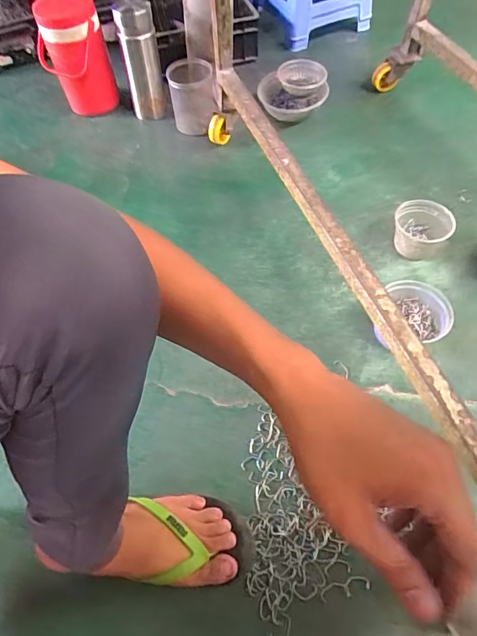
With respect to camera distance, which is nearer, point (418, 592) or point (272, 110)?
point (418, 592)

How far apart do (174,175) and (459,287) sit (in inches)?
25.31

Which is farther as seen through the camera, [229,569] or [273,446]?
[273,446]

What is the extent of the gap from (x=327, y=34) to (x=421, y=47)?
367mm

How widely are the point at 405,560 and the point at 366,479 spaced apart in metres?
0.05

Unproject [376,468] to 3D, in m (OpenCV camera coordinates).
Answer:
(0.074, 0.081, 0.244)

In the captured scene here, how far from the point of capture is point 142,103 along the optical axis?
106.0 cm

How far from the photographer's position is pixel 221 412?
71.4 cm

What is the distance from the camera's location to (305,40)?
126.1cm

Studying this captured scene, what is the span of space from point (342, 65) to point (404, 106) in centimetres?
26.8

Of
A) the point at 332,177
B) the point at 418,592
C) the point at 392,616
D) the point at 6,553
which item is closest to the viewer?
the point at 418,592

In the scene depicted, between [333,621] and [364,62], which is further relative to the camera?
[364,62]

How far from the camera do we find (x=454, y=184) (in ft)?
3.13

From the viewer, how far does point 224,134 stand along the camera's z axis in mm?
1003

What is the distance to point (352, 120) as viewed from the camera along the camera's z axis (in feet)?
3.62

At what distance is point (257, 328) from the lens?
1.004 feet

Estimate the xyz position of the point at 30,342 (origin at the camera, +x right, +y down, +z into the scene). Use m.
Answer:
(-0.099, 0.011, 0.212)

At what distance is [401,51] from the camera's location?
3.456 feet

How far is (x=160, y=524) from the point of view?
57.6 cm

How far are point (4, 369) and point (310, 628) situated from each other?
53.4cm

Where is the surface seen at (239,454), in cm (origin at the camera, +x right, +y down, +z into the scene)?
(0.2, 20.3, 67.8)

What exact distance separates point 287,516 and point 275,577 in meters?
0.07

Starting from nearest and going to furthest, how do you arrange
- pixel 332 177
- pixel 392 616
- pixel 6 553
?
pixel 392 616 → pixel 6 553 → pixel 332 177
